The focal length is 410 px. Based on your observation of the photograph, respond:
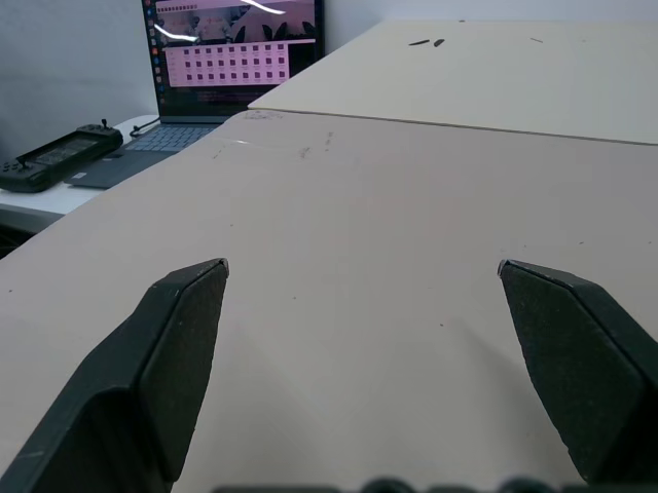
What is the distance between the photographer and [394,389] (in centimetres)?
11.4

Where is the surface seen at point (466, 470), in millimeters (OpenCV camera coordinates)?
(31, 52, 94)

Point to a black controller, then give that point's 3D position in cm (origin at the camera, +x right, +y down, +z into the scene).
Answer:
[58, 158], at (-40.6, -13.4, 60.3)

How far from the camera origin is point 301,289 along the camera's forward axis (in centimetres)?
15.0

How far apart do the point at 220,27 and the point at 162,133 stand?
0.688 ft

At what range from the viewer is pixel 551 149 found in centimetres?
23.8

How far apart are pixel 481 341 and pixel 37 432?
110 mm

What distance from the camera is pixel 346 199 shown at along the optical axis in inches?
8.01

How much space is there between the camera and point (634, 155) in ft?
0.741

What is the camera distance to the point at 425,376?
117mm

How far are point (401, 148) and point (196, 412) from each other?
209 millimetres

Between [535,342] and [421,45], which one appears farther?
[421,45]

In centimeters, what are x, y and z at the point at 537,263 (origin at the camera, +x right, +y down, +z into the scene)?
(7.8, 0.6, 15.4)

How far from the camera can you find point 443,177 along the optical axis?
21.8 cm

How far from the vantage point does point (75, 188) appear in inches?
22.67

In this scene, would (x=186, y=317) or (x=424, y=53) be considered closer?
(x=186, y=317)

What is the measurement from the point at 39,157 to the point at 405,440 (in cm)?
70.9
